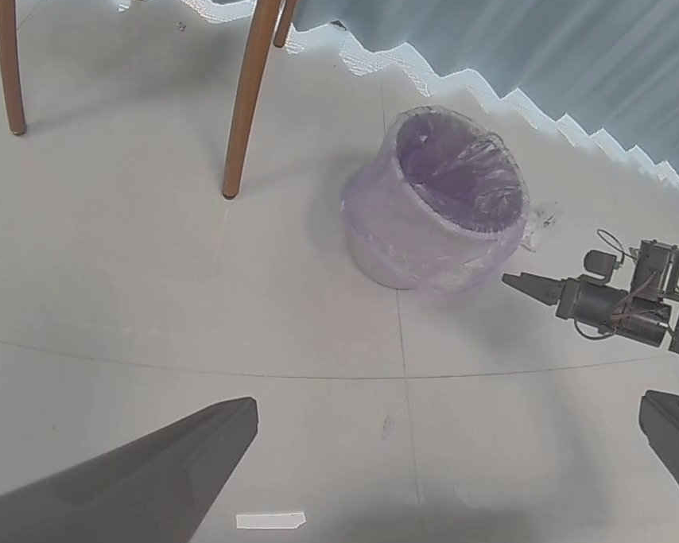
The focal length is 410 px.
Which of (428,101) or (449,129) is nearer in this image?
(449,129)

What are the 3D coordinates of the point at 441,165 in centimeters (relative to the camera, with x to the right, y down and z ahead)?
(17.2, -18.0, 67.4)

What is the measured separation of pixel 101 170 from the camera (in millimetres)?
654

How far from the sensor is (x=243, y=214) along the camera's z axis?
0.720 meters

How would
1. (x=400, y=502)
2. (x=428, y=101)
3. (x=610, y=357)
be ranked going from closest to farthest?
(x=400, y=502)
(x=610, y=357)
(x=428, y=101)

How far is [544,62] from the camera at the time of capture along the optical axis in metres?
0.929

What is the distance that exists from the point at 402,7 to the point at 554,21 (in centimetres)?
41.0

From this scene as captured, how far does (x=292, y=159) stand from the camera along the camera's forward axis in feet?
2.631

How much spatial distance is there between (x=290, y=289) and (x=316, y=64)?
576 millimetres

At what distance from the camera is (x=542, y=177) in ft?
3.278

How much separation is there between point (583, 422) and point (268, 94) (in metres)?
0.940

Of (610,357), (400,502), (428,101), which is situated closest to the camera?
(400,502)

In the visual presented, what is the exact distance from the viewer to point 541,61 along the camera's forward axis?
0.931 m

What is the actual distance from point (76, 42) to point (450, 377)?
3.212ft

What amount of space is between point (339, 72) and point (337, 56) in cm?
6.3

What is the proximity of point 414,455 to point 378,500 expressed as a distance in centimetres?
8.9

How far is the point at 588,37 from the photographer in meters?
0.836

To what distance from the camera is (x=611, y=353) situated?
31.54 inches

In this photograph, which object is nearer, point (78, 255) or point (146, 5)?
point (78, 255)

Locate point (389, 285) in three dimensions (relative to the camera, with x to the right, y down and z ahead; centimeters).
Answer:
(8.5, 2.6, 72.4)

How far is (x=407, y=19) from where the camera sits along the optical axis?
0.850 m

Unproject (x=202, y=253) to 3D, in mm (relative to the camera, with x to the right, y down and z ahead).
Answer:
(-223, -26, 676)

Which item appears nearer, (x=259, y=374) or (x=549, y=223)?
(x=259, y=374)
